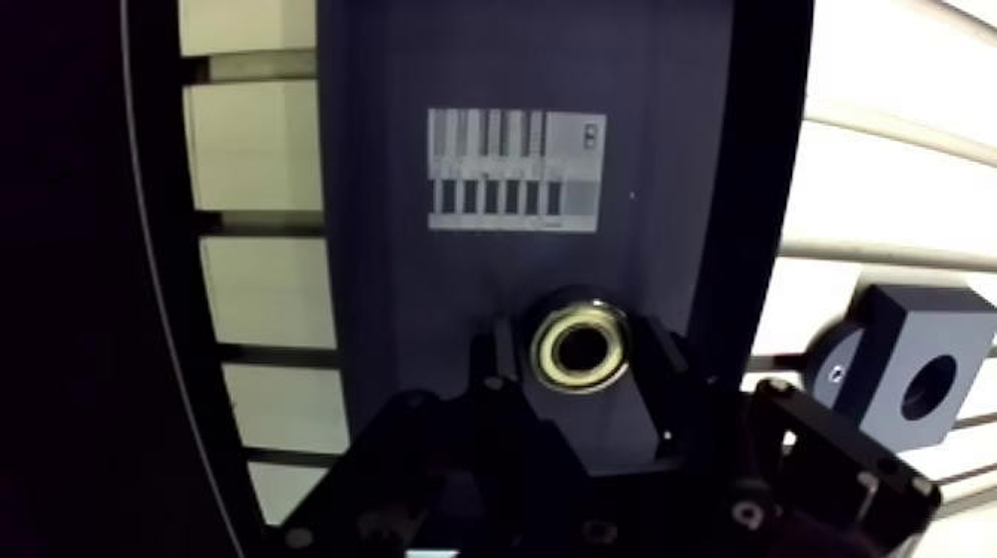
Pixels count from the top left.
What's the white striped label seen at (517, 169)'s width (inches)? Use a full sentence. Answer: The estimated width of the white striped label seen at (517, 169) is 2.0in.
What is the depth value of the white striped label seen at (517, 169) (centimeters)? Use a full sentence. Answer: Measured from the camera, the white striped label seen at (517, 169) is 15.9cm away.
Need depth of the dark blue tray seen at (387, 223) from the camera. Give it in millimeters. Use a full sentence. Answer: From the viewpoint of this photo, the dark blue tray seen at (387, 223) is 164mm away.
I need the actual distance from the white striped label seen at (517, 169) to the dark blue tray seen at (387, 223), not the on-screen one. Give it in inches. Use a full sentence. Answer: Between the white striped label seen at (517, 169) and the dark blue tray seen at (387, 223), the distance is 1.6in.
